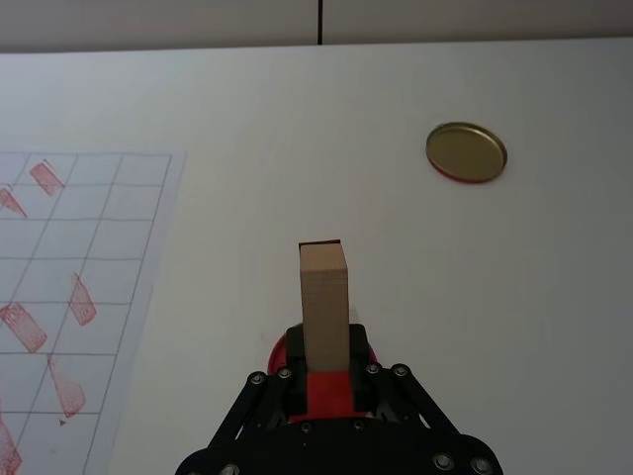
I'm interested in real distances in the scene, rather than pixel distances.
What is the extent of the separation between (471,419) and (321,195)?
17.2cm

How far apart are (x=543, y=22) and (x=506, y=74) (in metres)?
0.074

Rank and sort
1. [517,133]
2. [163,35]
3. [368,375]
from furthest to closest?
[163,35]
[517,133]
[368,375]

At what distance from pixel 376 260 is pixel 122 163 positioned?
20.8cm

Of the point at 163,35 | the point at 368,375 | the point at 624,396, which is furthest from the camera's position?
the point at 163,35

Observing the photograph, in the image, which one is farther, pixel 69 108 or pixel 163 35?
pixel 163 35

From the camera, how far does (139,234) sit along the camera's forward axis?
0.898 feet

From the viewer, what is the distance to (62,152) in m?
0.305

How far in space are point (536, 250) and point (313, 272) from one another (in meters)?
0.196

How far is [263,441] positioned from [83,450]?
0.534ft

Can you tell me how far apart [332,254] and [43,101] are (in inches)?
12.70

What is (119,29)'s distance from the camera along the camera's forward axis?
0.362 m

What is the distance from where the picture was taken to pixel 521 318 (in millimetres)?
244

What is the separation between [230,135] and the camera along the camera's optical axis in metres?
0.315

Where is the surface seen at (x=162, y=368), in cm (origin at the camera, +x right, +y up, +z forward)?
(-8.9, -7.8, 23.0)

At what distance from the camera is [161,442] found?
0.690 feet

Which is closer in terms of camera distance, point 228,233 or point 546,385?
point 546,385

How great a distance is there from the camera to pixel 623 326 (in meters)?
0.242

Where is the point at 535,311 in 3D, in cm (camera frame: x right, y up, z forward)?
(14.2, -4.7, 24.7)

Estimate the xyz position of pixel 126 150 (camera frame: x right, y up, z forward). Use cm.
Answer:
(-14.7, 6.9, 30.7)

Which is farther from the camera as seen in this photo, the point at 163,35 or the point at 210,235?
the point at 163,35

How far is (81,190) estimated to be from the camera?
0.949ft

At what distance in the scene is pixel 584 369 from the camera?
22.9cm
